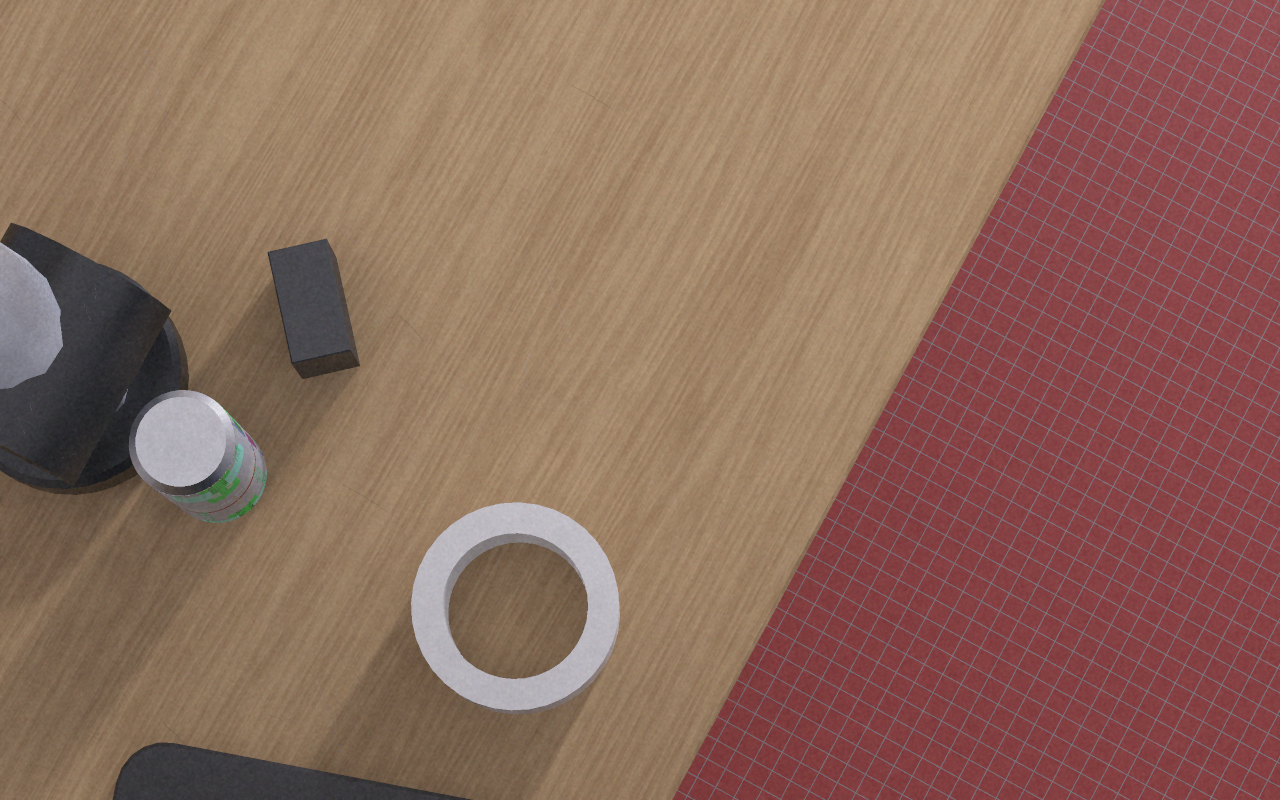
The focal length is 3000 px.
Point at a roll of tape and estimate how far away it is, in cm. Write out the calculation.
Location: (481, 539)
Endpoints: (442, 533), (591, 682)
Span in pixels = √((591 - 442)² + (682 - 533)²) = 211 px
Real span ≈ 11.0 cm
Distance from the camera = focal length · real span / span in pixels = 3000 · 11.0 / 211 = 156.4 cm
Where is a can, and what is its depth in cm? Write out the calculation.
Location: (197, 456)
Endpoints: (161, 493), (234, 420)
Span in pixels = √((234 - 161)² + (493 - 420)²) = 103 px
Real span ≈ 5.1 cm
Distance from the camera = focal length · real span / span in pixels = 3000 · 5.1 / 103 = 148.5 cm
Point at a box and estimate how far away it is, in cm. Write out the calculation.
Location: (313, 309)
Endpoints: (299, 245), (327, 373)
Span in pixels = √((327 - 299)² + (373 - 245)²) = 131 px
Real span ≈ 7.1 cm
Distance from the camera = focal length · real span / span in pixels = 3000 · 7.1 / 131 = 162.6 cm
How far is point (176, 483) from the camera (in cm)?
148.2
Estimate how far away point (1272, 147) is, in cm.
232.8
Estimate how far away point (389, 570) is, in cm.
161.0
